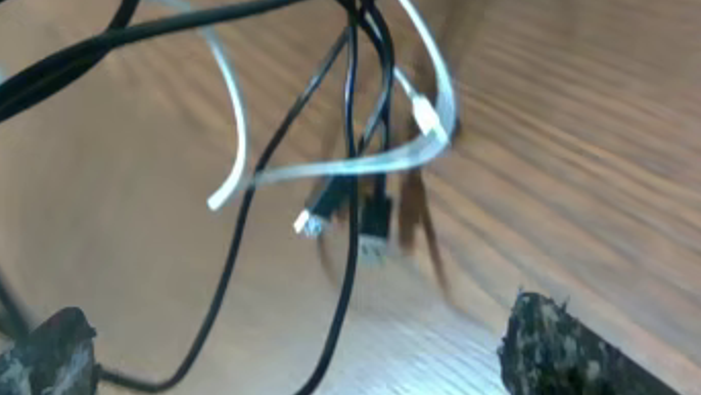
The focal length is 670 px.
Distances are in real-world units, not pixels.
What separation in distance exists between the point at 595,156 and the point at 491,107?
0.05m

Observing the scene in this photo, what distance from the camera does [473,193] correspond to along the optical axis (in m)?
0.32

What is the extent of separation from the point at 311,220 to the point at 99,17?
280mm

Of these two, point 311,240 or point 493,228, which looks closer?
point 493,228

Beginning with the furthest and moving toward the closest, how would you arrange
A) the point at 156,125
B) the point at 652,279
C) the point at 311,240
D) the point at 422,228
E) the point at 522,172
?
the point at 156,125, the point at 311,240, the point at 422,228, the point at 522,172, the point at 652,279

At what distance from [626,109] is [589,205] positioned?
44mm

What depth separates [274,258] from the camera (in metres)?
0.38

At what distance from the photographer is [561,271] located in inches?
11.73

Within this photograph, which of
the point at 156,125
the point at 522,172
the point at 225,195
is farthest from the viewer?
the point at 156,125

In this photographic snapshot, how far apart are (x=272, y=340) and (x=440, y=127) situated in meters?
0.15

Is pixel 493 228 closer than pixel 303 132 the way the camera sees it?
Yes

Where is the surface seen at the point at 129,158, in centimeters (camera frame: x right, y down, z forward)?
(-15.7, -2.7, 45.8)

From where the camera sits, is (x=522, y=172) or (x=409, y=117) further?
(x=409, y=117)

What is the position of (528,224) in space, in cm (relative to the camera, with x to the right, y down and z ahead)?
(7.8, 1.1, 30.8)

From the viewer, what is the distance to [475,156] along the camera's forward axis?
0.32 meters

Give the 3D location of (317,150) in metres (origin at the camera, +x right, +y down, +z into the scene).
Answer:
(-0.019, -0.027, 0.373)

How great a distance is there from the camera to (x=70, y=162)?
495mm

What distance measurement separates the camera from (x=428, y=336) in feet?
1.06

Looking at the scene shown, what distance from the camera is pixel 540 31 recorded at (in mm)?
316

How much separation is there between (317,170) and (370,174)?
0.114ft

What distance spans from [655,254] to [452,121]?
0.11 metres

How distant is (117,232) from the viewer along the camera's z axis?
45.3 centimetres

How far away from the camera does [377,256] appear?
0.34 meters
